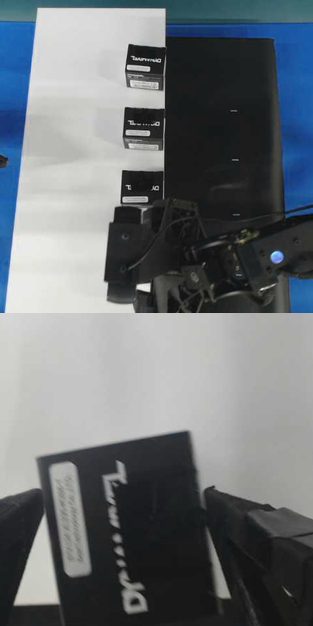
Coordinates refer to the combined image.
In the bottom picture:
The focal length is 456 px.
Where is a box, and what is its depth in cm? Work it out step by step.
Pixel: (127, 532)
Edges: (113, 443), (142, 625)
Size in the image = sqrt((142 - 113)^2 + (625 - 443)^2) = 184 px
Real size ≈ 5.9 cm
Distance = focal length * real size / size in the image = 456 * 5.9 / 184 = 14.6 cm
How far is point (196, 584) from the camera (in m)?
0.146
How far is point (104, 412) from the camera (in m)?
0.205
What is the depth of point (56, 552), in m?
0.148
